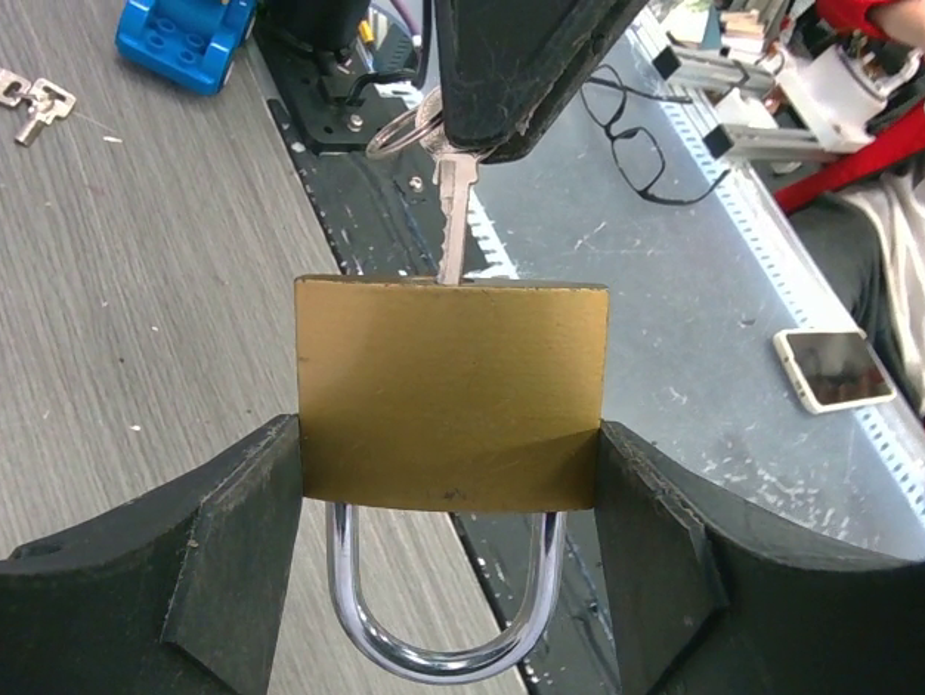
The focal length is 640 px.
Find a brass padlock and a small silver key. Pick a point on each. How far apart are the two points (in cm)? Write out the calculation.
Brass padlock: pixel (449, 373), depth: about 13.2 cm
Small silver key: pixel (2, 85), depth: about 30.5 cm
Offset in the image plane: about 25.6 cm
Depth offset = 30.5 - 13.2 = 17.3 cm
Total distance = sqrt(offset in the image plane^2 + depth offset^2) = sqrt(25.6^2 + 17.3^2) = 30.9 cm
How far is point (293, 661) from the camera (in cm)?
26.2
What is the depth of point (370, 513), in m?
0.31
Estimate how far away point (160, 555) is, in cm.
7.6
